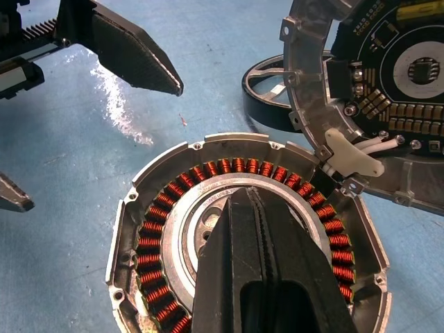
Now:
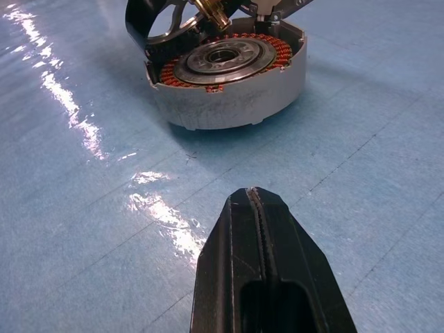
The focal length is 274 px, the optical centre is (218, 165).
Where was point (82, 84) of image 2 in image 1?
[57, 112]
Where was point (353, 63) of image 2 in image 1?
[426, 266]
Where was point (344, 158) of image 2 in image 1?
out of view
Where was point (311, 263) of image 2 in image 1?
on the gripper
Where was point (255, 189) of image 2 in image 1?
on the gripper
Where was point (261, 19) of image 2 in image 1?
[329, 172]
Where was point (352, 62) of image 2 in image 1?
[426, 265]
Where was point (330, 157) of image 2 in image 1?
out of view
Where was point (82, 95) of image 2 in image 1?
[48, 138]
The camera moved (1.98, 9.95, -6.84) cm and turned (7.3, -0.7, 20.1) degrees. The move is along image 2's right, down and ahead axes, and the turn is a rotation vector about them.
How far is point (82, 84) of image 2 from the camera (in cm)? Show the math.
In image 1: (57, 112)
Lens distortion: small
Corrected for the turn = (57, 112) rotated by (-7.3, 0.7, -20.1) degrees = (60, 204)
Shift in y = 204 - 84 = 120 px
Pixels from centre = 204 - 165 = 39 px
Depth = (focal length × move down - pixels from centre × move ahead) / shift = (274 × 9.95 - 39 × (-6.84)) / 120 = (2726.3 - (-266.76)) / 120 = 2993.06 / 120 = 24.9 cm
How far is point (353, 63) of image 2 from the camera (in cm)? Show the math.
In image 1: (426, 266)
Lens distortion: small
Corrected for the turn = (426, 266) rotated by (-7.3, 0.7, -20.1) degrees = (469, 224)
Shift in y = 224 - 63 = 161 px
Pixels from centre = 224 - 165 = 59 px
Depth = (focal length × move down - pixels from centre × move ahead) / shift = (274 × 9.95 - 59 × (-6.84)) / 161 = (2726.3 - (-403.56)) / 161 = 3129.86 / 161 = 19.4 cm
